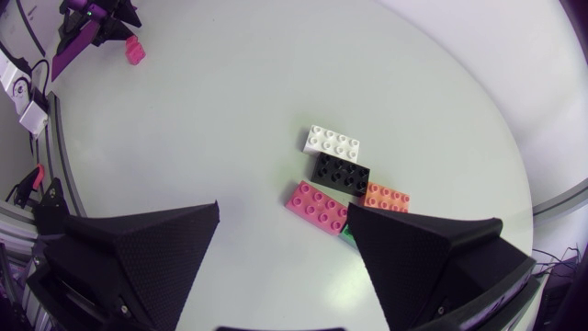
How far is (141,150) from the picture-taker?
0.758 feet

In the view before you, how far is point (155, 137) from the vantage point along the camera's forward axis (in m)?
0.240

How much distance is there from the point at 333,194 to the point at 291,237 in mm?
70

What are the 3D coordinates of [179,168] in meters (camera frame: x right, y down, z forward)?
(-0.128, 0.017, 0.228)

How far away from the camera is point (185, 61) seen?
300mm

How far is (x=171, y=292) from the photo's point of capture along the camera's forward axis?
5.9 cm

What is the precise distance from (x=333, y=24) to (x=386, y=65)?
0.149m

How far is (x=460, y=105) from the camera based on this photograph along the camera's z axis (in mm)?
342

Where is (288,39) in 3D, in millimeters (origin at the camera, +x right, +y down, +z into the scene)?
(5, -208, 340)

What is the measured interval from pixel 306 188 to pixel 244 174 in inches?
2.84

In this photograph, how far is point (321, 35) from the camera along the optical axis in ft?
1.171

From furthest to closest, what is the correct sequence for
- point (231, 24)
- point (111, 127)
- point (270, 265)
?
point (231, 24) > point (111, 127) > point (270, 265)

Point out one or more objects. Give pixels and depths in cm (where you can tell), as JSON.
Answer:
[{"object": "long red brick", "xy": [316, 206], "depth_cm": 20.8}, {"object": "green brick", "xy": [349, 235]}]

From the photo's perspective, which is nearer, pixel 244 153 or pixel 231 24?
pixel 244 153

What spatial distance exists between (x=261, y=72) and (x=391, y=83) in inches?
8.98

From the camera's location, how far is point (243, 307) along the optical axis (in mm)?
175

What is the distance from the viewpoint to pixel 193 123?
0.254 metres

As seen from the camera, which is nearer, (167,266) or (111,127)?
(167,266)
